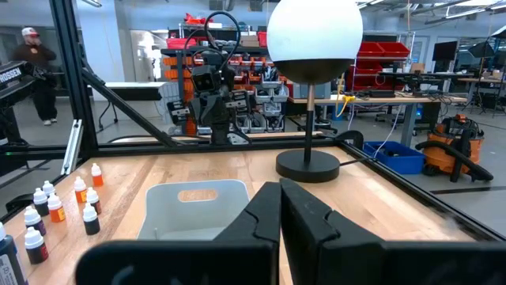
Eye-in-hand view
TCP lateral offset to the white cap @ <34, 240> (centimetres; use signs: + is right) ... -29.1
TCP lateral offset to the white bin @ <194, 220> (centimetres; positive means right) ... -10.3
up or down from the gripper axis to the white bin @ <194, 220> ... down
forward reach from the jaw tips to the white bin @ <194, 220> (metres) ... 0.229
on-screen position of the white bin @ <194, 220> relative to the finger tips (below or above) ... below
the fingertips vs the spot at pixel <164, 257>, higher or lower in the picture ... higher
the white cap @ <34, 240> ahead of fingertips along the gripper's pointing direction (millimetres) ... 162
